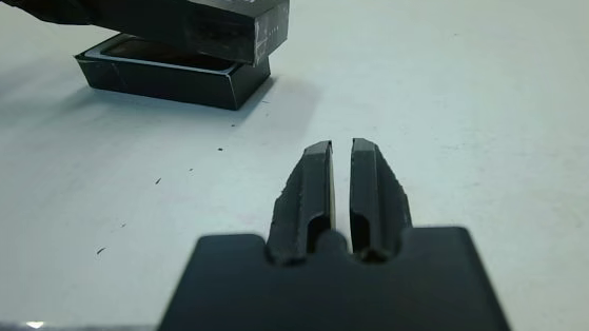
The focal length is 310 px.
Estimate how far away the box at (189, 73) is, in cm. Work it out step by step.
True size ≈ 11.2 cm
Edges: (76, 56), (260, 85)
Apparent size = √((260 - 76)² + (85 - 56)²) = 186 px
Depth = focal length · true size / apparent size = 310 · 11.2 / 186 = 18.7 cm
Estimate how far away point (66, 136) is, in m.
0.17
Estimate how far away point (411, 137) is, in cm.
17.2
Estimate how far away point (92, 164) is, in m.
0.15
